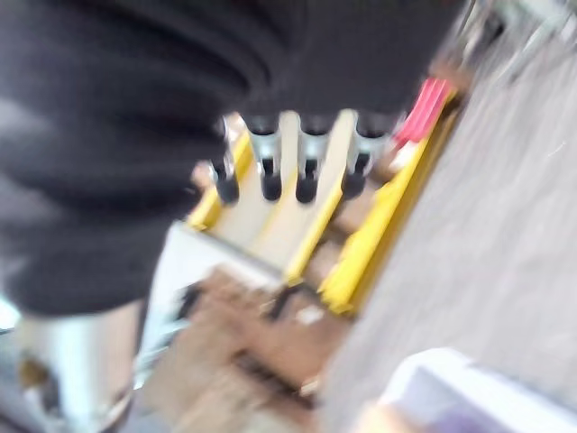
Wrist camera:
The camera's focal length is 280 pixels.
Query: How much distance separates the camera from the point at (x=85, y=179)? I need it in millimeters. Roughly is fine.
Result: Roughly 94 mm
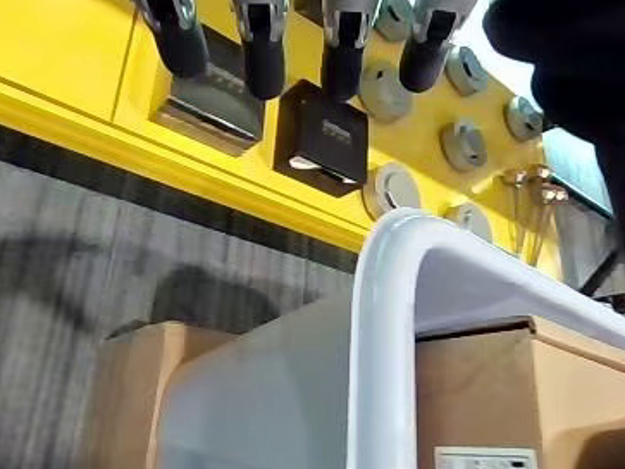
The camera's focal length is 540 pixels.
Query: How much distance separates the camera from the point at (x=204, y=269)? I need it in millimeters. Roughly is fine.
Result: Roughly 756 mm
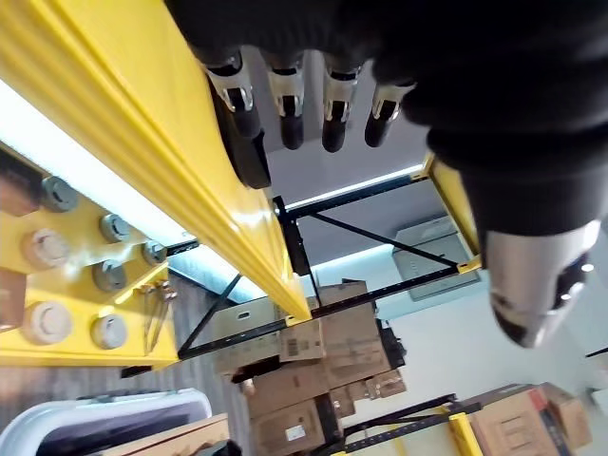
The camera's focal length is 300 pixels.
Query: How much distance separates the camera from the point at (x=565, y=184)? I need it in millimeters. Roughly is fine.
Result: Roughly 77 mm
